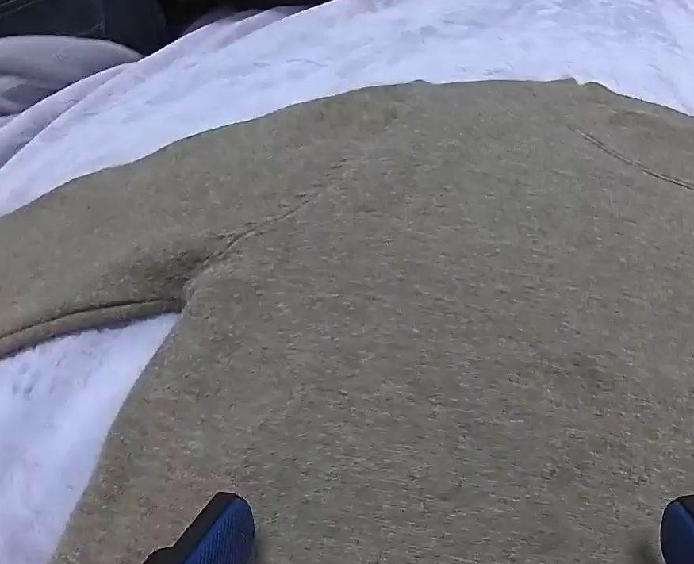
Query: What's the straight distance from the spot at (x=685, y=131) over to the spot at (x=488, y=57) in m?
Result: 0.150 m
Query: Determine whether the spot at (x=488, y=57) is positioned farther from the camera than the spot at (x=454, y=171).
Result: yes
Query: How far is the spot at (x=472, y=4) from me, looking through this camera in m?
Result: 0.406 m
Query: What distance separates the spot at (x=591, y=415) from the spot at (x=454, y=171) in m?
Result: 0.123 m
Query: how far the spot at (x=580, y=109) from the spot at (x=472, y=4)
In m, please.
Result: 0.233 m
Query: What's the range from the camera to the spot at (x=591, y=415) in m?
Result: 0.130 m
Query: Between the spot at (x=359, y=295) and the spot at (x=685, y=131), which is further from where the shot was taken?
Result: the spot at (x=685, y=131)
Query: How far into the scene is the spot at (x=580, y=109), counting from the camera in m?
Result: 0.245 m
